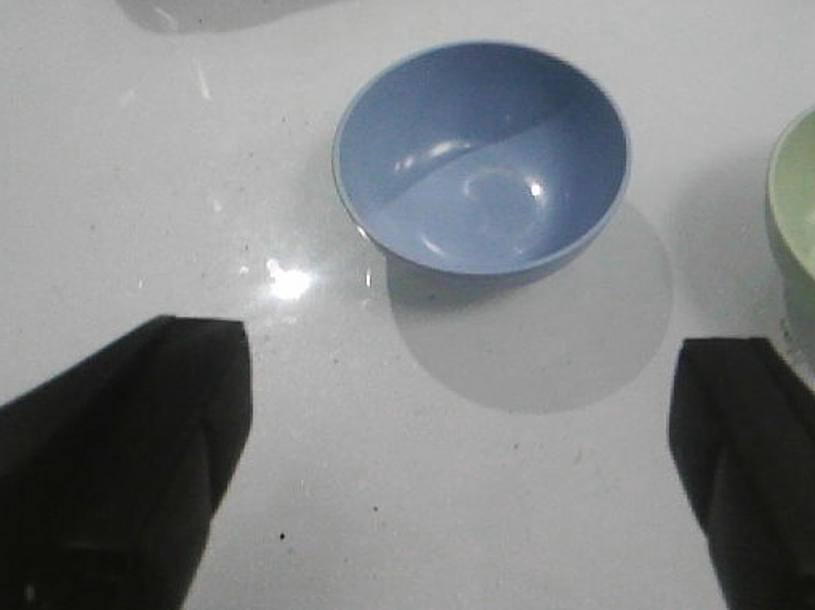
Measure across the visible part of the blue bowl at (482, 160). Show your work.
Physical size: about 13.1 cm
Edge pixels: (333, 160), (628, 160)
Size in pixels = 628 - 333 = 295 px
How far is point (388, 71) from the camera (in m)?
0.380
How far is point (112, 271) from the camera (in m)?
0.387
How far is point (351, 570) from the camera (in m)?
0.308
